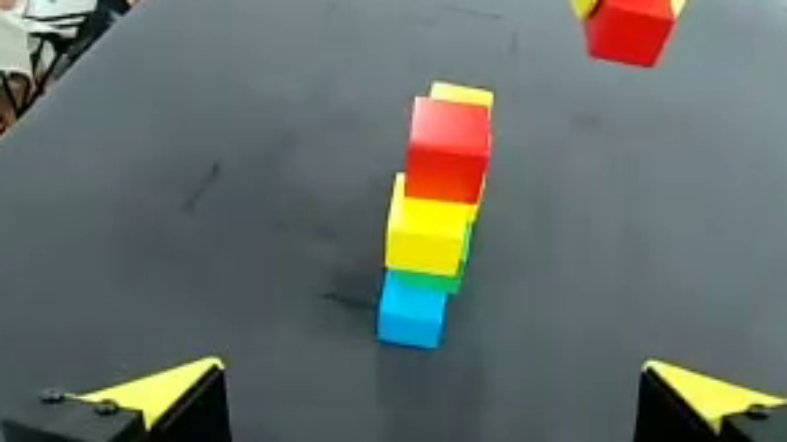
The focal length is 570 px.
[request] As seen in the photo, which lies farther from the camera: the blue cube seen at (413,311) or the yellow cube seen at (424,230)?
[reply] The blue cube
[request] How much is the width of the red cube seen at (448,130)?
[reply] Around 0.029m
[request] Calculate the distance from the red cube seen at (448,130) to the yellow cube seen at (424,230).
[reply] Around 0.040m
